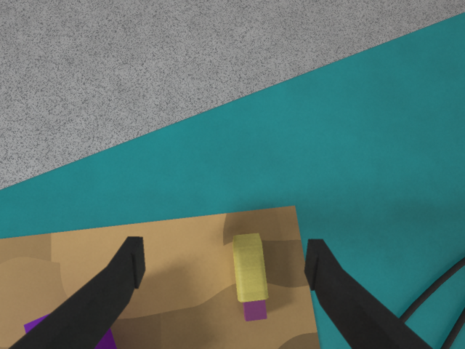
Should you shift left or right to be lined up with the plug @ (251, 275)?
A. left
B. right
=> B
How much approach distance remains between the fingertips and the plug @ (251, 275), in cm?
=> 1.4 cm.
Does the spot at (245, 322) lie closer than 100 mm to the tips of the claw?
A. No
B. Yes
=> B
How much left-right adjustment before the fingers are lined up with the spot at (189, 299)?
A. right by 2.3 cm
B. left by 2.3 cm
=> B
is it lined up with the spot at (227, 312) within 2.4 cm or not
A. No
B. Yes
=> A
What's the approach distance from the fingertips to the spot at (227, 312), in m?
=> 0.011 m.
